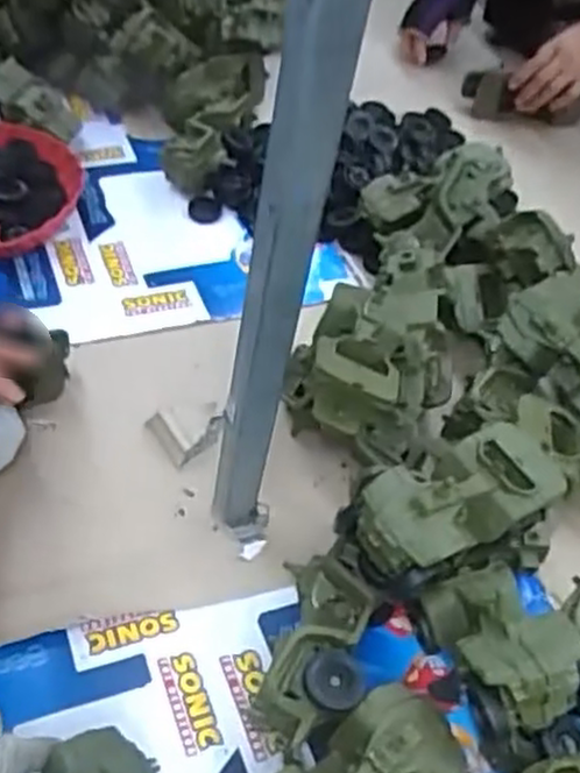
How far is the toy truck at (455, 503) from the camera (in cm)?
65.1
